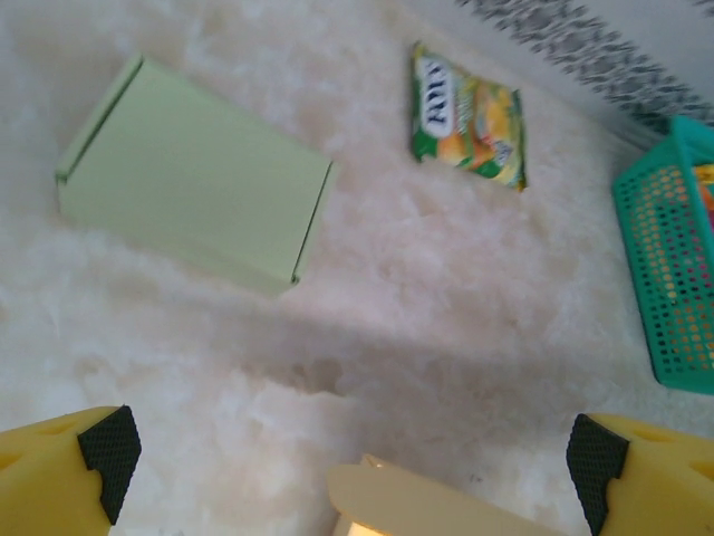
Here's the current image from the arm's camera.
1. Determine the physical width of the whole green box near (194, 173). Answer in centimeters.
15.1 cm
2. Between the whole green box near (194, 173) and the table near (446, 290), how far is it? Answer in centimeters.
24.1 cm
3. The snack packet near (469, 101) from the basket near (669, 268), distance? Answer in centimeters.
31.5 cm
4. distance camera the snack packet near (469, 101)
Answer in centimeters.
45.4 cm
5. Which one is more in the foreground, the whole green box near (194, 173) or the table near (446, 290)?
the whole green box
